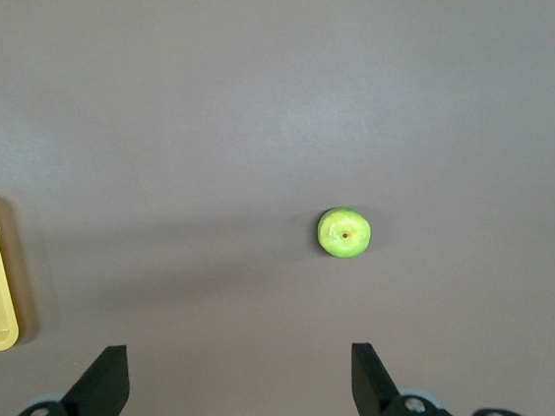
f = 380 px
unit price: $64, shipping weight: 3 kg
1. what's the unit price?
$64
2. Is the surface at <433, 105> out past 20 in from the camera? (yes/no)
Yes.
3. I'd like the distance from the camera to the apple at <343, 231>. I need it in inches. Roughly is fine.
23 in.
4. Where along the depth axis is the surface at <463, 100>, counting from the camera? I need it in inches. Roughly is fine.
24 in.
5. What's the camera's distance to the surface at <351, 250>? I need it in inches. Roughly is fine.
23 in.
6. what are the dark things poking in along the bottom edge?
the gripper's fingers
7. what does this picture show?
a green apple sits on a plain grey surface, with part of a yellow object at the left edge and black gripper fingers at the bottom.
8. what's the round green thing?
a green apple
